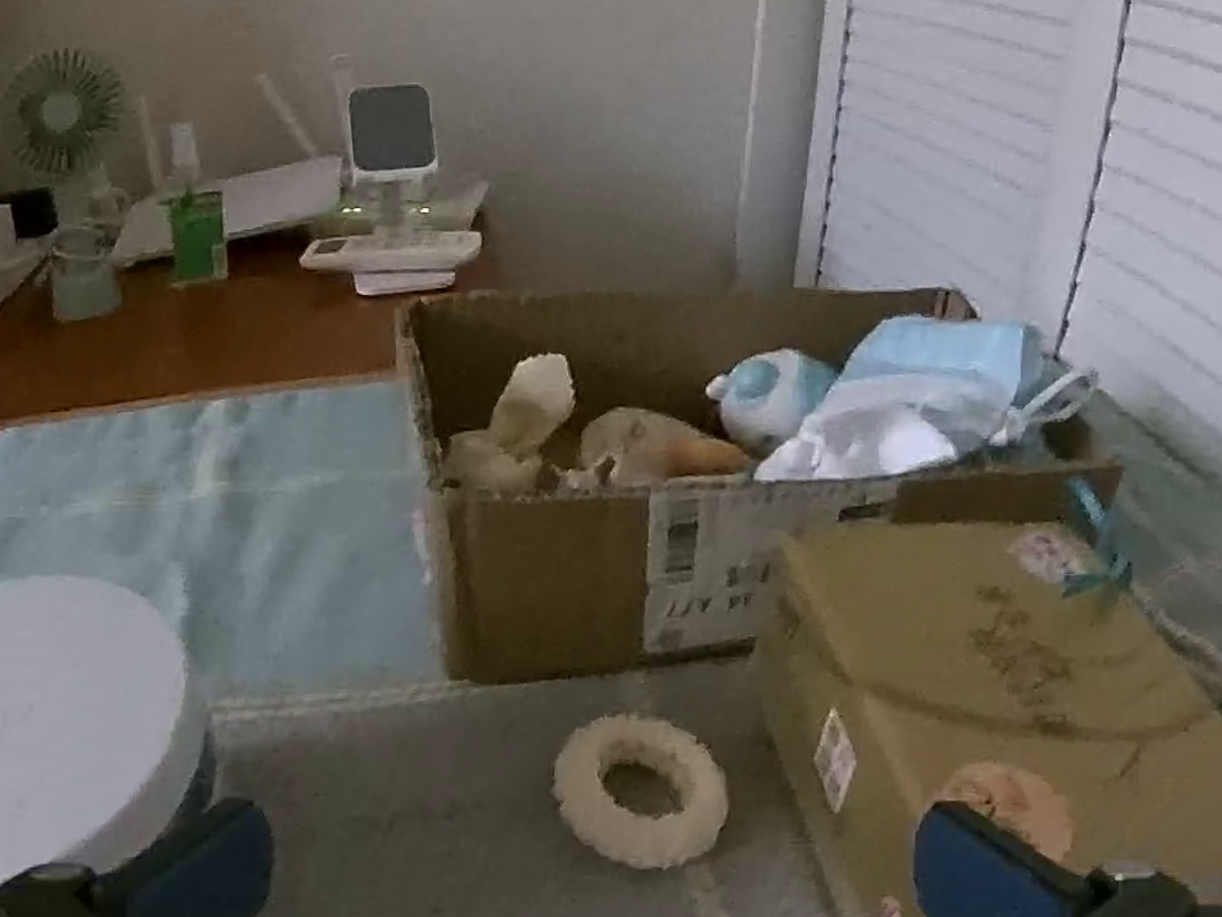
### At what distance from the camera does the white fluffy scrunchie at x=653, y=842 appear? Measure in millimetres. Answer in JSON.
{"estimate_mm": 236}

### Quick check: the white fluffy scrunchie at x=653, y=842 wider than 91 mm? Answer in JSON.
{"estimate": false}

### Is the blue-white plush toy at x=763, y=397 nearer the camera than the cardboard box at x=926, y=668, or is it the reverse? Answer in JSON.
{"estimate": "cardboard box"}

